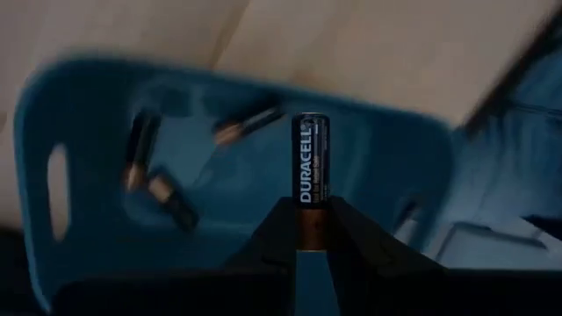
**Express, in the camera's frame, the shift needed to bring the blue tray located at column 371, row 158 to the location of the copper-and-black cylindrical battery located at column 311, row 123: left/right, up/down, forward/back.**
0.062 m to the left / 0.011 m up / 0.135 m back.

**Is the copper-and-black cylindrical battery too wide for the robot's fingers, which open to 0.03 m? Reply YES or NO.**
NO.

